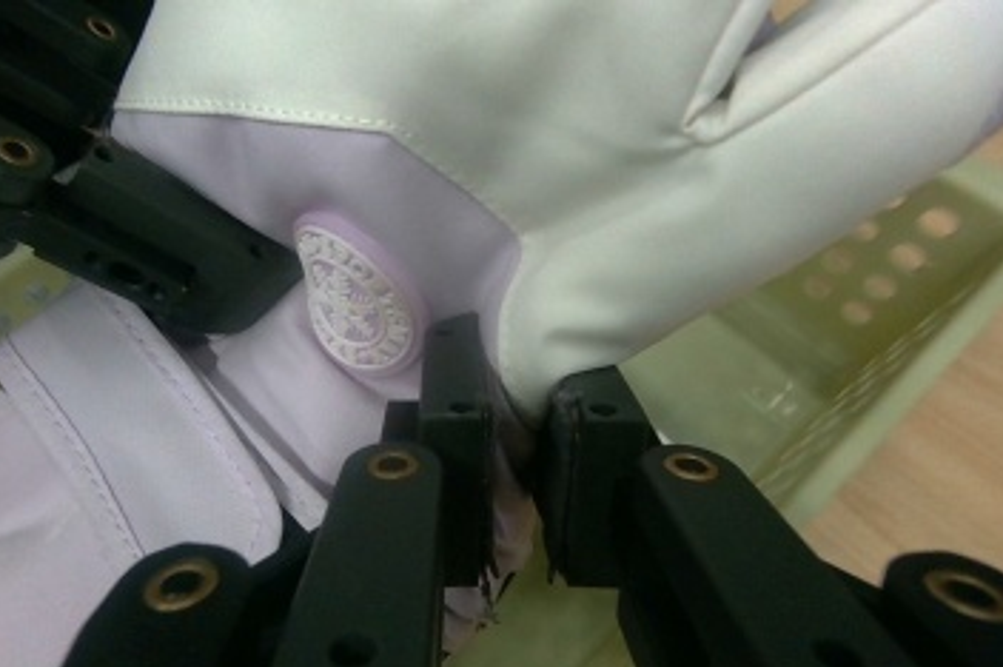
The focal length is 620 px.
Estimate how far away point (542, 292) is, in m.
0.090
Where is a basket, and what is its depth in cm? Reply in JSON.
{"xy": [881, 286], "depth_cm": 20.1}
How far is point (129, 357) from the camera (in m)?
0.107
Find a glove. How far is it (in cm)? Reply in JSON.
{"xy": [440, 86], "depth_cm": 7.6}
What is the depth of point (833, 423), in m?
0.171
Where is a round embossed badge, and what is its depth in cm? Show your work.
Pixel: (357, 303)
Opposite edges: (315, 212), (395, 372)
Apparent size = sqrt((395 - 315)**2 + (372 - 212)**2) = 179 px
Physical size ~ 2.8 cm
Depth = focal length * physical size / apparent size = 620 * 2.8 / 179 = 9.7 cm
